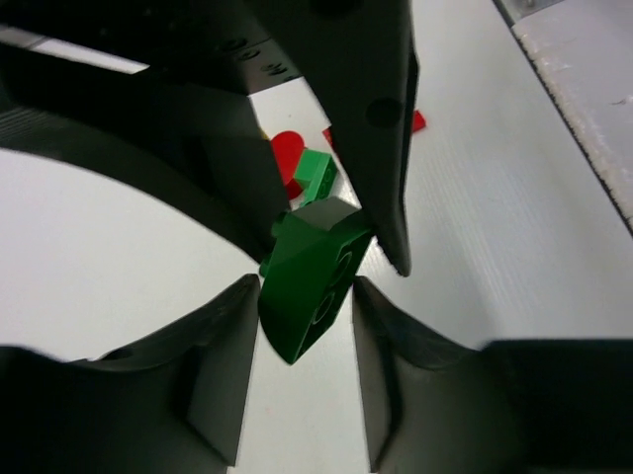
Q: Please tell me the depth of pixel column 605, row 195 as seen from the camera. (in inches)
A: 12.4 in
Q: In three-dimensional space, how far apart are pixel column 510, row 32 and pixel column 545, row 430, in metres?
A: 0.448 m
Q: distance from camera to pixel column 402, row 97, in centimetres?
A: 7.8 cm
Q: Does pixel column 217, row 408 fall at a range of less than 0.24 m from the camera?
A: yes
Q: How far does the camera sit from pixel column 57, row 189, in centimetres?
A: 49.0 cm
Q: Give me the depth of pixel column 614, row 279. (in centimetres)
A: 29.6 cm
